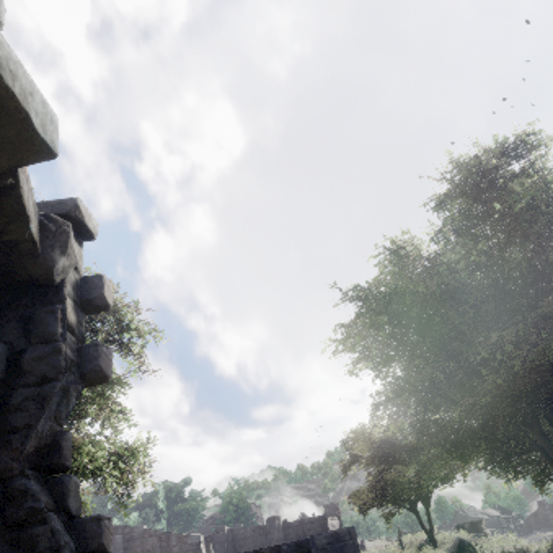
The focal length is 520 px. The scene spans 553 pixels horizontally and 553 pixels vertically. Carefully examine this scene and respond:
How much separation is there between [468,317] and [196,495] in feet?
247

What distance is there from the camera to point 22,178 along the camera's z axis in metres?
4.66

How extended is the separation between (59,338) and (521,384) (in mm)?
6687

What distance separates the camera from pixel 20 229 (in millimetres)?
4970

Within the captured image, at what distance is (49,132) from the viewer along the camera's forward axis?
4339 mm

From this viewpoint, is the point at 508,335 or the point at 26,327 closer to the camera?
the point at 26,327

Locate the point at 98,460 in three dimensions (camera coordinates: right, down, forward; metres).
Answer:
(-4.22, 4.54, 12.79)

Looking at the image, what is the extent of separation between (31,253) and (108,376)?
1300mm

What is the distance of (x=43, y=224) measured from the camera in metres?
5.33

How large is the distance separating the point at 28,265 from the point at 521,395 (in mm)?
7568

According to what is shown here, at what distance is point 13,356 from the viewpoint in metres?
5.18

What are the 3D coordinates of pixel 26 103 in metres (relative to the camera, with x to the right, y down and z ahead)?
(-1.66, -1.13, 4.11)

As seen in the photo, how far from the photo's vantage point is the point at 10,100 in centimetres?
394

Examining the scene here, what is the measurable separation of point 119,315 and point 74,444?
11.1ft

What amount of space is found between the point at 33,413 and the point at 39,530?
1.04m

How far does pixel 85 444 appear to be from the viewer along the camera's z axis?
12.1 m

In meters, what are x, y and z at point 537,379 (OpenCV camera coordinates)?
(4.49, 1.76, 8.25)

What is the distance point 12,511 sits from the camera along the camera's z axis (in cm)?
434

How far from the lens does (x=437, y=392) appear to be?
10.2 meters
